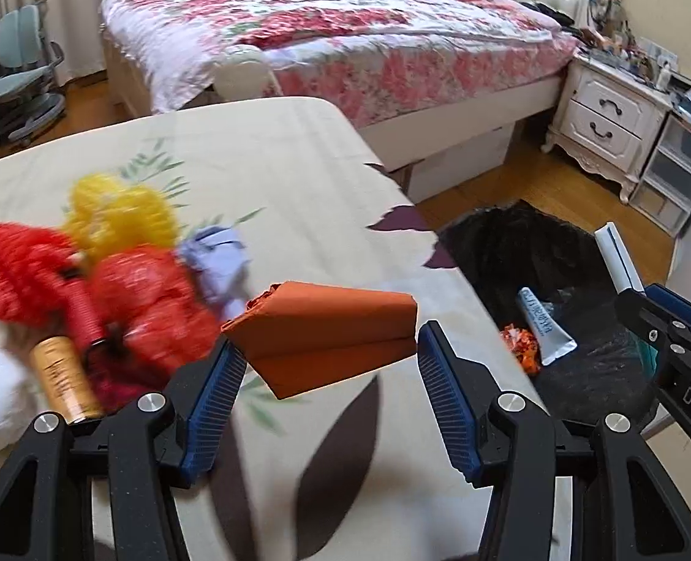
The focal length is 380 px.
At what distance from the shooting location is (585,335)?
0.350 metres

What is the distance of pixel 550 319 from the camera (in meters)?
0.368

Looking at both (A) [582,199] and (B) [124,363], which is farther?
(A) [582,199]

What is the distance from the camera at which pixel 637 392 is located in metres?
0.256

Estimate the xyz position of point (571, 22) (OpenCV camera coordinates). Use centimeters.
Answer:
(114.9, -122.8, 129.2)

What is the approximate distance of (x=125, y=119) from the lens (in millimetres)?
1628

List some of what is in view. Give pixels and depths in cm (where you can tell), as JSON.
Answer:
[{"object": "lilac paper wad", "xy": [220, 263], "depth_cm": 18.2}, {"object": "flowered tablecloth", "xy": [272, 160], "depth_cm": 28.2}, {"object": "brown cylinder", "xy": [62, 379], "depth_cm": 12.6}, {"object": "desk chair", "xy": [26, 67]}]

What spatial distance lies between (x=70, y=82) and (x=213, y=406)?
304.8cm

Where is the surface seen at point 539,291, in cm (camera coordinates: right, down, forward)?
(22.8, 1.8, 40.5)

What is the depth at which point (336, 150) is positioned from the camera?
302 millimetres

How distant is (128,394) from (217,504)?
5.6 centimetres

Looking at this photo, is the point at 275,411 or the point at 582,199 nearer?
the point at 275,411

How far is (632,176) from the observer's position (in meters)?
1.335

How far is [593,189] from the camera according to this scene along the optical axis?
4.868 feet

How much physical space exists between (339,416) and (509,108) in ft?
4.514

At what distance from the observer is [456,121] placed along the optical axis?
1023mm

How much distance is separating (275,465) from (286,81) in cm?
61.3

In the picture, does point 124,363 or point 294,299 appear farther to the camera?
point 124,363
